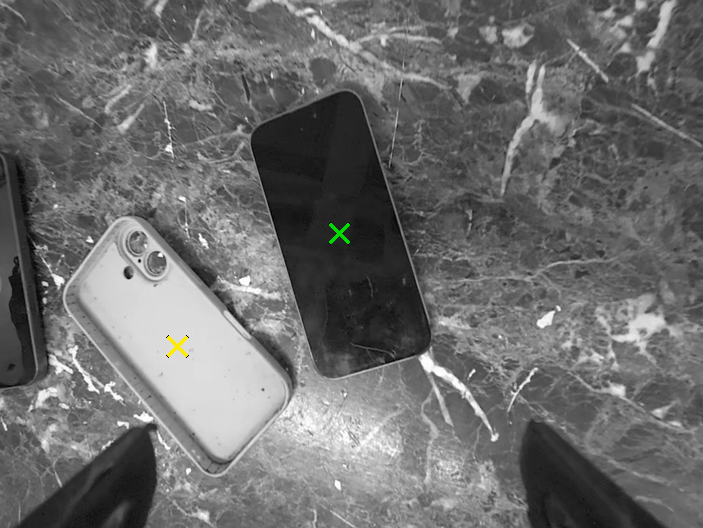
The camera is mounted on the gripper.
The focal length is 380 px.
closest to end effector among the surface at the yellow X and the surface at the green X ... The surface at the green X.
